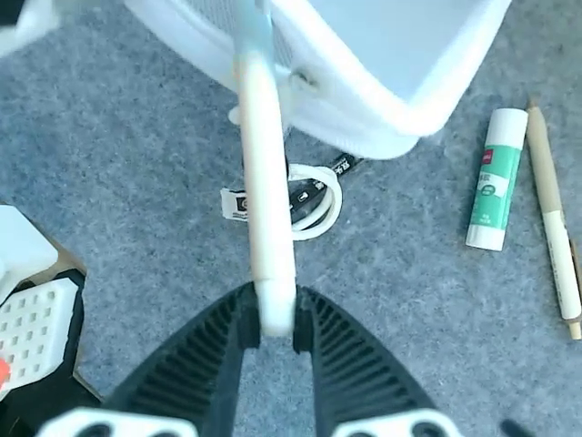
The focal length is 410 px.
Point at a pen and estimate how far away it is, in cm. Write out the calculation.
Location: (264, 182)
Edge pixels: (244, 169), (285, 165)
Apparent size = √((285 - 244)² + (169 - 165)²) = 41 px
Physical size ≈ 1.2 cm
Distance = focal length × physical size / apparent size = 410 × 1.2 / 41 = 12.0 cm
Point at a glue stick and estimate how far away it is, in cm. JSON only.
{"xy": [495, 182], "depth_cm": 23.1}
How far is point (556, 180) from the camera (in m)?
0.24
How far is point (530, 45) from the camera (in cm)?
25.0
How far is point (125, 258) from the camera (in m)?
0.25
